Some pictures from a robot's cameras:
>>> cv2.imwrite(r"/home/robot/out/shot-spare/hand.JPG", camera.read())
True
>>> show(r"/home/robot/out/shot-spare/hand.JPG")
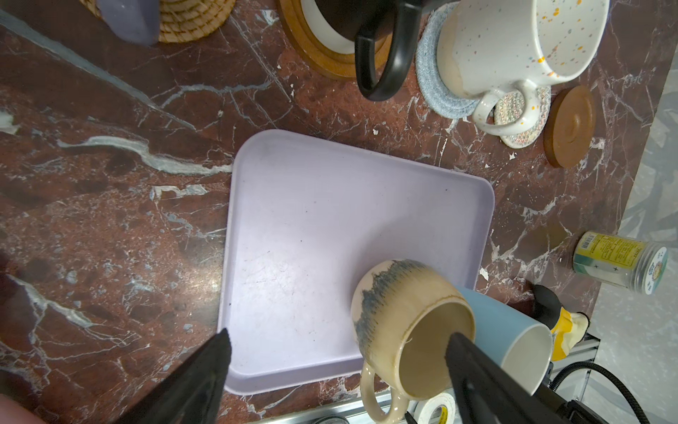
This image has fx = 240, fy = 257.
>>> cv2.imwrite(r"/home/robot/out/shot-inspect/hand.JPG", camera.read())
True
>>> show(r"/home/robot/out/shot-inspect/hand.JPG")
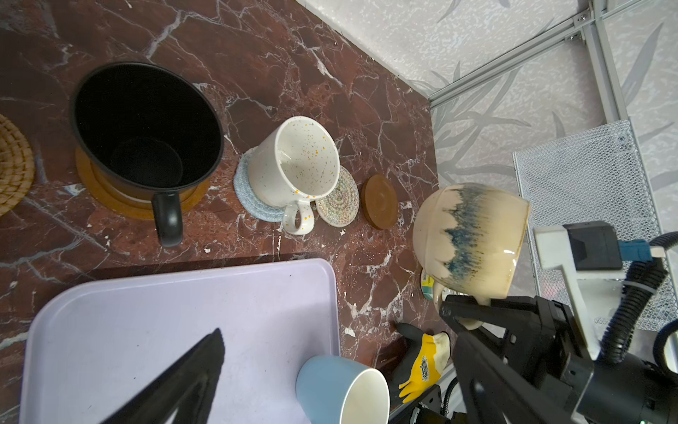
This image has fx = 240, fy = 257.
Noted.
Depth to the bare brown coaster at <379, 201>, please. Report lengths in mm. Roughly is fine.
About 496mm.
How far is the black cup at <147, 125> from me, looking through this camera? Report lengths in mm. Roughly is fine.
About 230mm.
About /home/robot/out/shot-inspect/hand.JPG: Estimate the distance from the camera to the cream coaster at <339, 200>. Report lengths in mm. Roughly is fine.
About 425mm.
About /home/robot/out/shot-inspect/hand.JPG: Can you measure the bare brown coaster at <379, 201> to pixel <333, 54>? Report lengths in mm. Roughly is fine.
About 293mm.
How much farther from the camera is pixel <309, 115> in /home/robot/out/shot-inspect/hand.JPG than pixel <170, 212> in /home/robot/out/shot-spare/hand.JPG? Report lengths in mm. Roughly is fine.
235mm.
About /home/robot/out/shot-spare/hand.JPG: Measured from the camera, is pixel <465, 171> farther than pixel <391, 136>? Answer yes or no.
Yes.
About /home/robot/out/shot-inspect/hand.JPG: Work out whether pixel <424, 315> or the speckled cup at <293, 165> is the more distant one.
Pixel <424, 315>.
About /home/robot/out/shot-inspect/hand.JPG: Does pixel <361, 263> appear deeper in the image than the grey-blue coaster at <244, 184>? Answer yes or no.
Yes.
